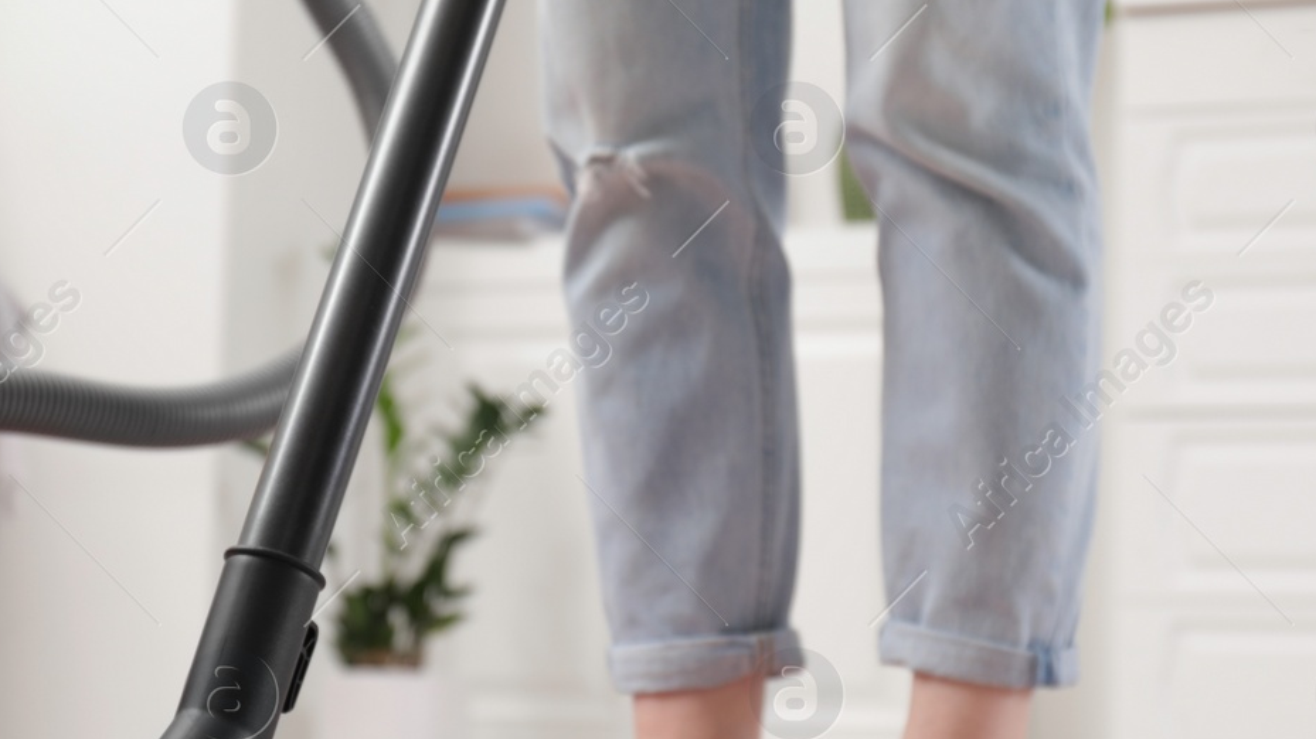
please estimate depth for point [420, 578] 3.58 m
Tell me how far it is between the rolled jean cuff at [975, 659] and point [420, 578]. 2.02 m
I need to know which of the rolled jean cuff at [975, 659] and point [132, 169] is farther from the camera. point [132, 169]
